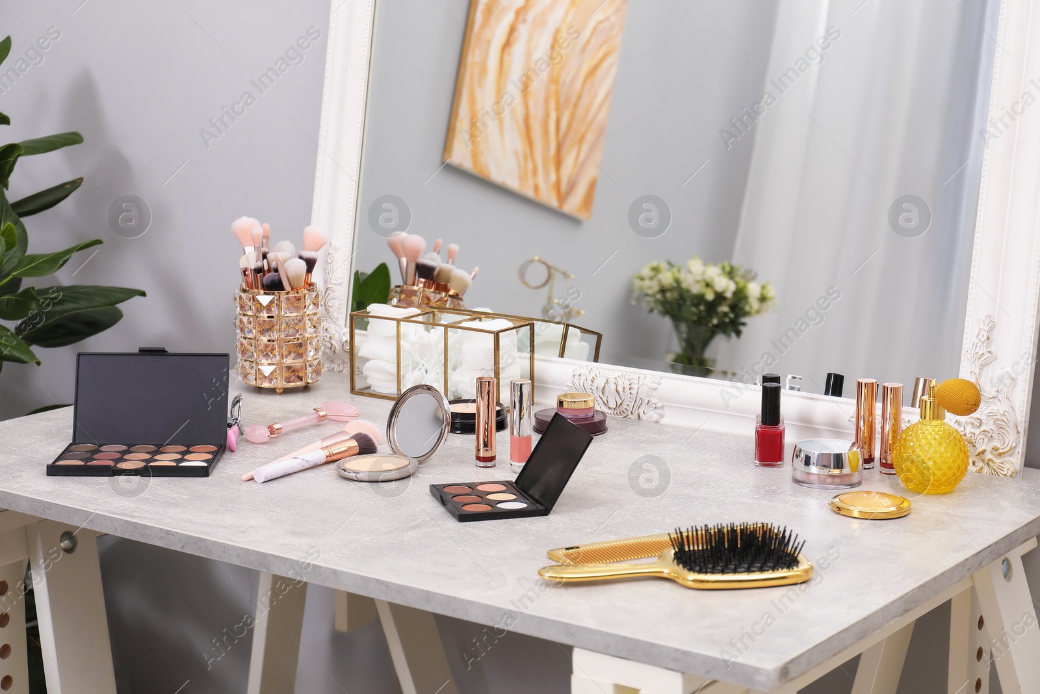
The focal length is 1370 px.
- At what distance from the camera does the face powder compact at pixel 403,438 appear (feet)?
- 4.3 ft
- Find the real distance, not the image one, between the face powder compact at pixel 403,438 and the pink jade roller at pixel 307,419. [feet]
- 0.5 ft
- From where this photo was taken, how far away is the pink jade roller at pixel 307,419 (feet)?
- 4.7 ft
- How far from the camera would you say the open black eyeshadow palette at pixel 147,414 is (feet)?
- 4.4 ft
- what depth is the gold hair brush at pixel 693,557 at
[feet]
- 3.5 ft
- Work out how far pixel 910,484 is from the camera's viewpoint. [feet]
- 4.1 ft
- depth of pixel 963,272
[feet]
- 4.3 ft
